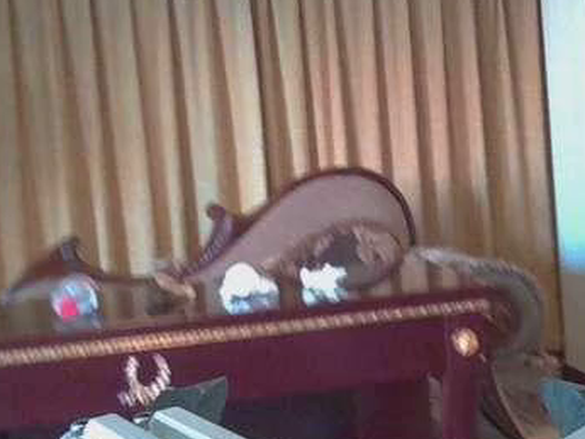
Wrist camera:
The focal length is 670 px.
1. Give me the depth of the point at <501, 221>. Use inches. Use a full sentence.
In camera coordinates, the point at <501, 221> has a depth of 134.1 in.
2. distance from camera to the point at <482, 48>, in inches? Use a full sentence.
The point at <482, 48> lies at roughly 132.9 in from the camera.
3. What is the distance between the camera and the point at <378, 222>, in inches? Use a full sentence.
Looking through the camera, the point at <378, 222> is about 99.8 in away.
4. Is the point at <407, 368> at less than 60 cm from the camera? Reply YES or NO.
NO.
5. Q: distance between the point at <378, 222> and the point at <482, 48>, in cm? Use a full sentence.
The direct distance between the point at <378, 222> and the point at <482, 48> works out to 139.5 cm.
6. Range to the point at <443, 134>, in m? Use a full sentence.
The point at <443, 134> has a depth from the camera of 3.373 m.
